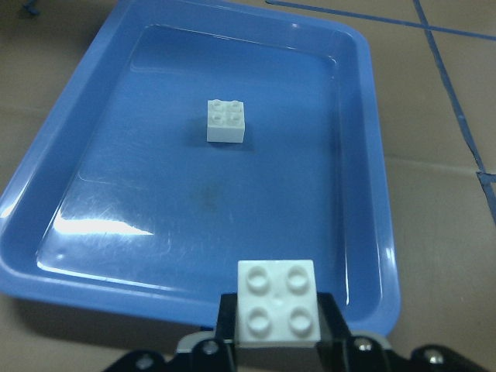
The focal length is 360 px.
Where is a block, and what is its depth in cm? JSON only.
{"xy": [277, 309], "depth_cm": 14.4}
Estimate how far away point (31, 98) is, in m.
0.322
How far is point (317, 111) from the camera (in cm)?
35.8
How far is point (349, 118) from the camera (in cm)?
33.8
